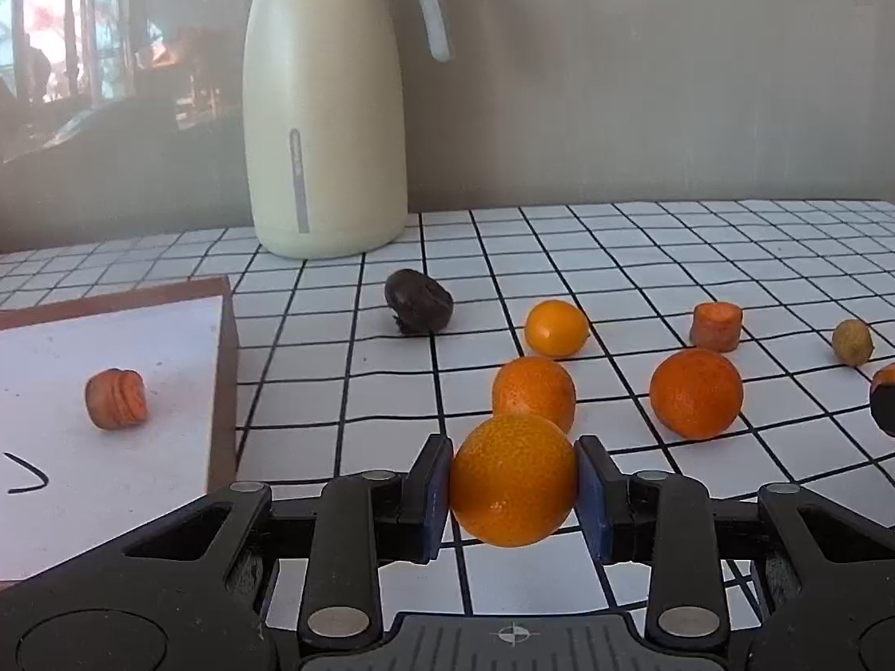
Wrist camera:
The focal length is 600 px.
Prompt: Always grabbing the rightmost remaining item in view, which of the small orange fruit at column 512, row 491 or the cream thermos jug at column 321, row 58 gets picked second?
1) the small orange fruit
2) the cream thermos jug
Response: 2

Prompt: Suppose the small orange fruit at column 512, row 491 and the dark fruit at column 419, row 303 were aligned directly in front of the lens, one behind the other. Which would be hidden, the small orange fruit at column 512, row 491 or the dark fruit at column 419, row 303?
1) the dark fruit
2) the small orange fruit
Response: 1

Prompt: Suppose the cream thermos jug at column 321, row 58 is to be moved into the small orange fruit at column 512, row 491's column of the photo. Is the needed shift toward the right?
1) yes
2) no
Response: 1

Prompt: Which of the dark fruit at column 419, row 303 or the small orange fruit at column 512, row 491 could the wrist camera touch with a shorter straight move?
1) the dark fruit
2) the small orange fruit
Response: 2

Prompt: Cropping away the upper part of the picture bit by bit, which of the cream thermos jug at column 321, row 58 or the dark fruit at column 419, row 303 is the last to remain?
1) the cream thermos jug
2) the dark fruit
Response: 2

